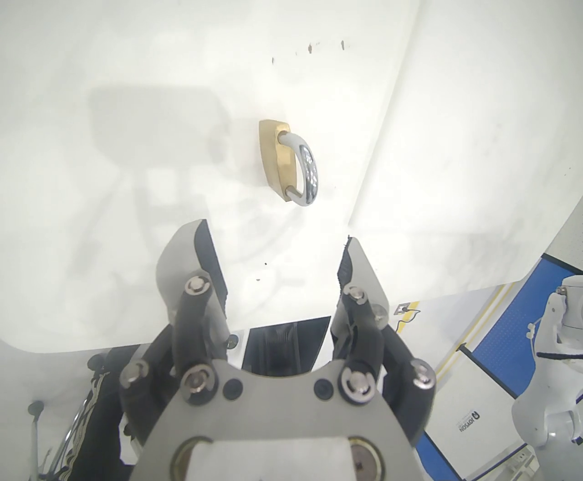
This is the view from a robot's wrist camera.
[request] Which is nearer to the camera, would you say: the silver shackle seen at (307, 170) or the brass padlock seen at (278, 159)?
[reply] silver shackle
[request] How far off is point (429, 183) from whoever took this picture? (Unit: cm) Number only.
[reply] 22.2
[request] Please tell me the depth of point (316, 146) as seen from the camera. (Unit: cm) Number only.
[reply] 16.1
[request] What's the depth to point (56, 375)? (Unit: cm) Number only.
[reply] 91.7
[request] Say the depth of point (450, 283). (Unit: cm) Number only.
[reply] 37.4
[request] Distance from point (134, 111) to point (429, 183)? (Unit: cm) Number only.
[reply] 25.7
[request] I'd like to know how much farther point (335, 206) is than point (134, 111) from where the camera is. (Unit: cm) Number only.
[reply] 8.2
